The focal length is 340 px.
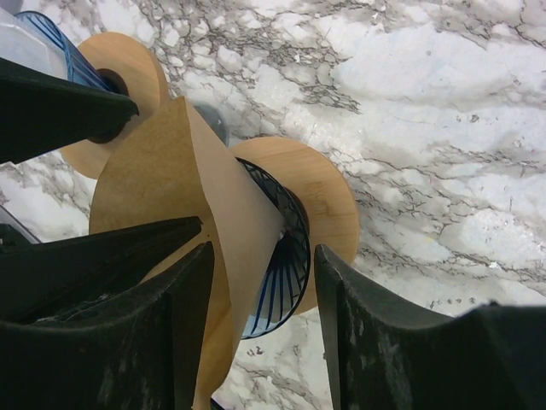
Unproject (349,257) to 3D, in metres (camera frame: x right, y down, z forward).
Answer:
(0.045, 0.031, 0.205)

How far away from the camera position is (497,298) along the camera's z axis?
0.30 m

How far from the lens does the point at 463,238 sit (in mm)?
308

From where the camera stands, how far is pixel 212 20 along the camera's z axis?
1.297ft

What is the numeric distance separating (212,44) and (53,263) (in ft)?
1.20

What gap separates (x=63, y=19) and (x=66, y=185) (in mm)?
243

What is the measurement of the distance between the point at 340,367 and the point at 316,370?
306 mm

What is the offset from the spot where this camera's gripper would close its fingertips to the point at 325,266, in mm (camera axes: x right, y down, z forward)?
(23, 1, -35)

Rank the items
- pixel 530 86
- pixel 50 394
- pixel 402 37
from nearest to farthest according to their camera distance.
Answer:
pixel 50 394, pixel 530 86, pixel 402 37

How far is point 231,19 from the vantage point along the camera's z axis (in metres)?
0.39

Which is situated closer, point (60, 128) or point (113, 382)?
point (113, 382)

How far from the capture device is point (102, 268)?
0.11 m

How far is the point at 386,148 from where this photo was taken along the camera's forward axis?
0.33 metres

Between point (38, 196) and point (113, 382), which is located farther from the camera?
point (38, 196)

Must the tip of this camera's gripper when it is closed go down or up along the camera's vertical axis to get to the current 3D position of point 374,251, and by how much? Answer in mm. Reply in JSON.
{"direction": "down", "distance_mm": 25}

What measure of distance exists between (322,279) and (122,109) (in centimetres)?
13.0

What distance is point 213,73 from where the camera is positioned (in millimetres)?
397

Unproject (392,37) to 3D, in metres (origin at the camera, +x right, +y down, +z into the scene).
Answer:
(0.115, -0.167, 0.325)

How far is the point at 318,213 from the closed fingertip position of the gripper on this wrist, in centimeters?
7.1

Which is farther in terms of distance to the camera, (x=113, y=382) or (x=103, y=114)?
(x=103, y=114)

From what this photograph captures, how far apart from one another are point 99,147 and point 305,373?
0.31 metres

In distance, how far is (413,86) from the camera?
0.32m

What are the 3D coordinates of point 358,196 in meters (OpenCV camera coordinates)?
(0.085, -0.011, 0.341)

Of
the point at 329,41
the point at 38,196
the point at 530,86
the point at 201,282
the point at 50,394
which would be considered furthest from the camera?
the point at 38,196

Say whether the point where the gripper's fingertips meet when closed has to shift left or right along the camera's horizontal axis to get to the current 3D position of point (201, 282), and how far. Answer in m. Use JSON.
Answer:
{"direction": "left", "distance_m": 0.022}

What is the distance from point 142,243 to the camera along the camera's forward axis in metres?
0.12

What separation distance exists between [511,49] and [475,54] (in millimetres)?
27
